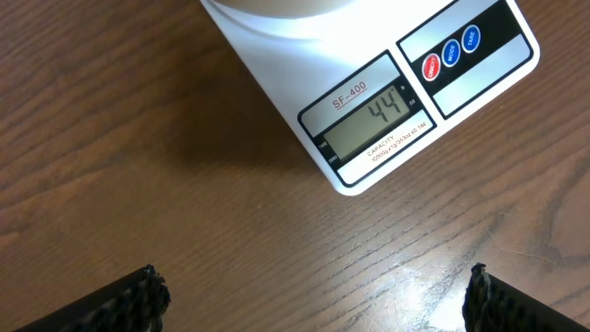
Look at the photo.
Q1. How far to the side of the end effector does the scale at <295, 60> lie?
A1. About 0.012 meters left.

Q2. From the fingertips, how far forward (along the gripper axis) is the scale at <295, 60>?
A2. 0.128 meters from the fingertips.

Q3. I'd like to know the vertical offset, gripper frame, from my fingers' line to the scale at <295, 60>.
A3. It's 0.051 meters up.

